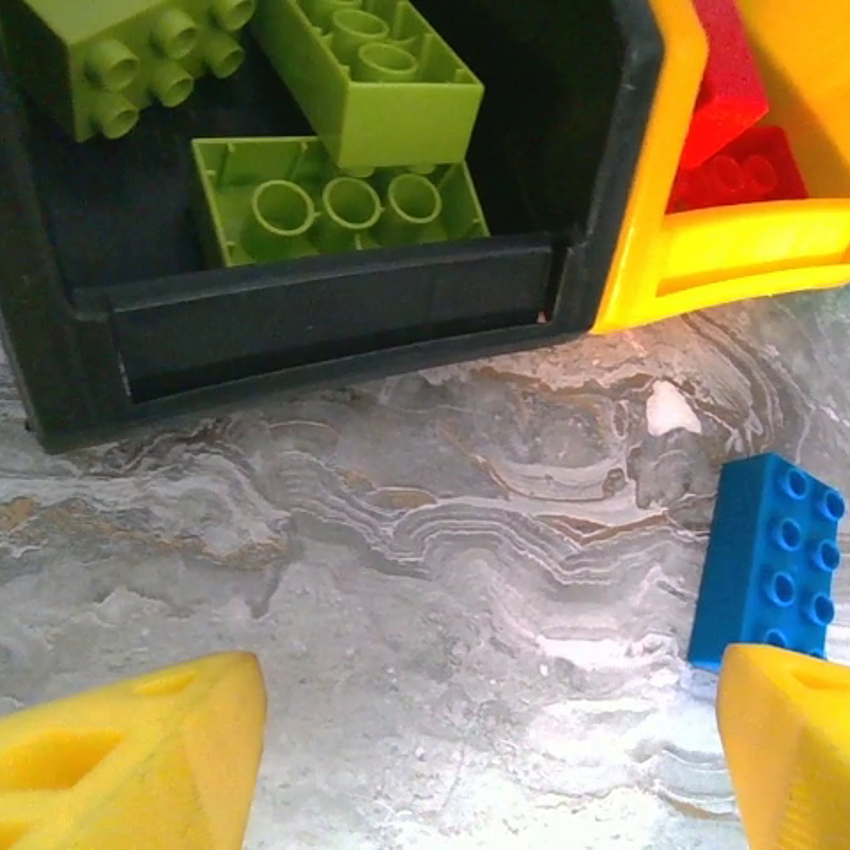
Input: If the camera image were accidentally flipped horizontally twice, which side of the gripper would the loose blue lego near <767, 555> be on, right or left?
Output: right
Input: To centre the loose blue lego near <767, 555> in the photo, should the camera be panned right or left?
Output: right
